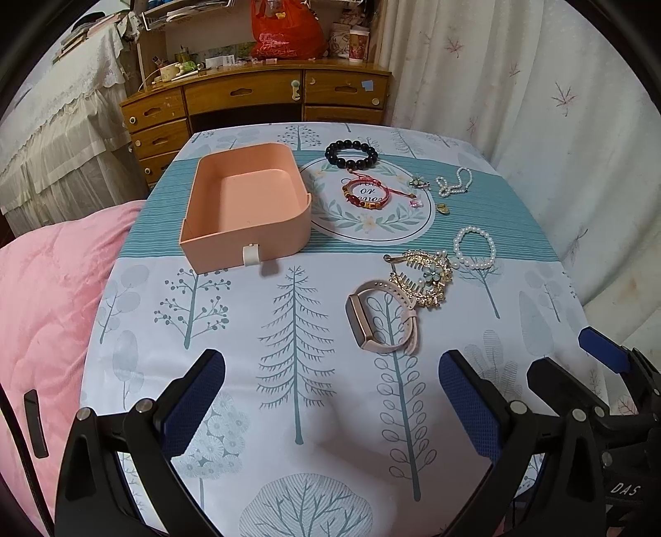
the tree-print tablecloth seen at (288, 330) depth from viewpoint - 215 mm
the surface at (369, 137) depth from viewpoint - 440 mm
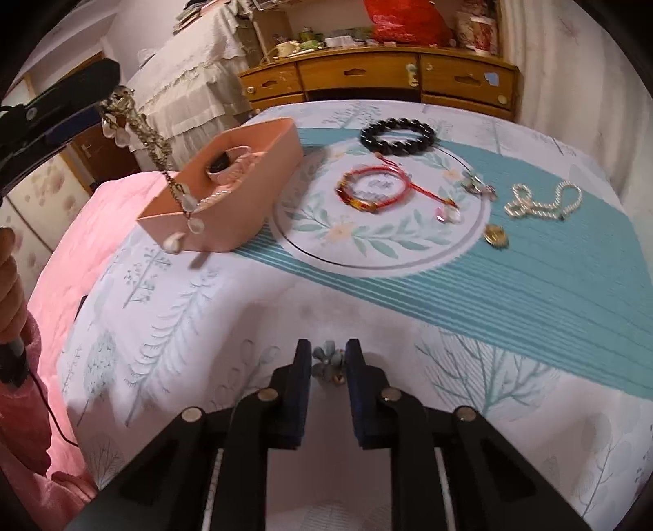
the tray seen at (245, 213) depth from viewpoint - 188 mm
the gold pendant seen at (495, 237) depth from viewpoint - 151 mm
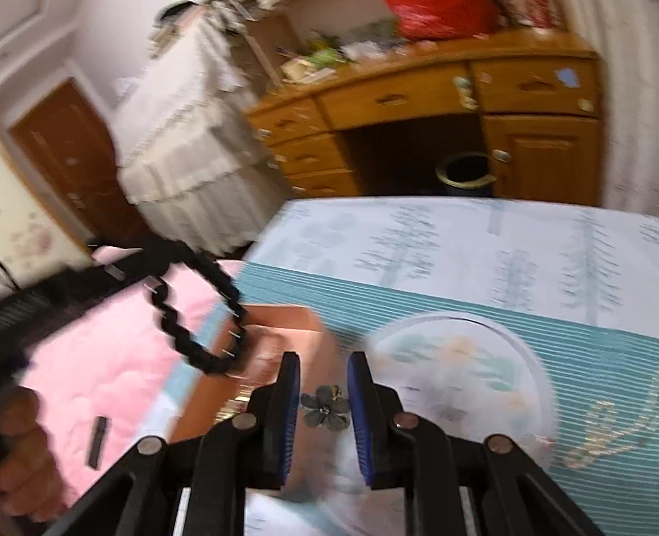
the surface at (148, 260) depth from viewpoint - 139 mm
the tray seen at (291, 331) depth from viewpoint - 331 mm
